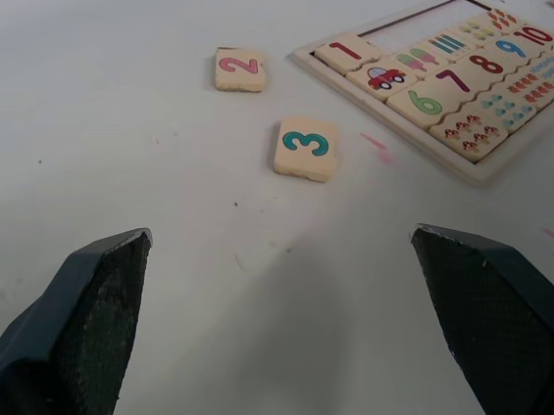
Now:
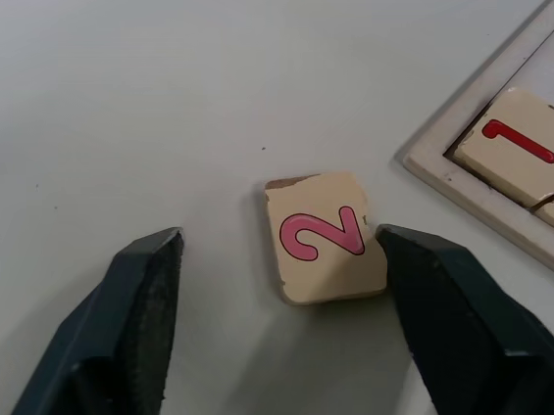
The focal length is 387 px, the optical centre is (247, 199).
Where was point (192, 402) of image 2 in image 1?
[166, 103]
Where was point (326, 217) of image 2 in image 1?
[242, 60]
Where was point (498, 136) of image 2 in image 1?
[336, 47]
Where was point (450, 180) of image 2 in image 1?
[309, 61]
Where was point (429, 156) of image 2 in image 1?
[302, 52]
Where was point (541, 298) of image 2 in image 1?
[336, 102]
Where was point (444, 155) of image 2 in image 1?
[310, 53]
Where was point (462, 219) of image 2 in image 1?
[310, 75]
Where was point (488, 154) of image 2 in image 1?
[329, 53]
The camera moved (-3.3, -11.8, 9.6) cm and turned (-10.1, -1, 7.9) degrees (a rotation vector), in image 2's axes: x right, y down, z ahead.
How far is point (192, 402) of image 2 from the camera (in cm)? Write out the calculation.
In image 1: (166, 103)
Lens distortion: small
Corrected for the turn = (166, 103) rotated by (10.1, 1, -7.9) degrees = (150, 40)
Parallax in y = 40 - 402 = -362 px
Pixels from centre = 40 - 199 = -159 px
Depth = (focal length * move down - pixels from centre * move ahead) / parallax = (387 * (-11.8) - (-159) * 9.6) / (-362) = (-4566.6 - (-1526.4)) / (-362) = -3040.2 / (-362) = 8.4 cm
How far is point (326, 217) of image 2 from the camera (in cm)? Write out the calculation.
In image 1: (242, 60)
Lens distortion: small
Corrected for the turn = (242, 60) rotated by (10.1, 1, -7.9) degrees = (223, -21)
Parallax in y = -21 - 217 = -238 px
Pixels from centre = -21 - 199 = -220 px
Depth = (focal length * move down - pixels from centre * move ahead) / parallax = (387 * (-11.8) - (-220) * 9.6) / (-238) = (-4566.6 - (-2112)) / (-238) = -2454.6 / (-238) = 10.3 cm
